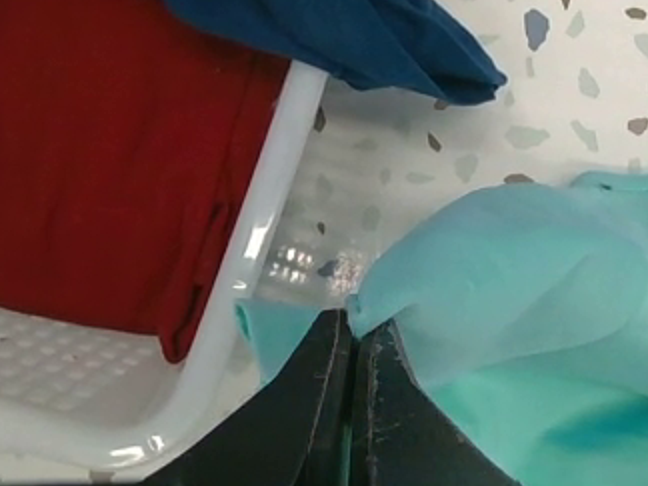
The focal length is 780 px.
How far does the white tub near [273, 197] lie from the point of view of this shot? About 27.9 cm
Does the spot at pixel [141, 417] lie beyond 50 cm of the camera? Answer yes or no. No
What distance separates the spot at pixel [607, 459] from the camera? About 34.0 cm
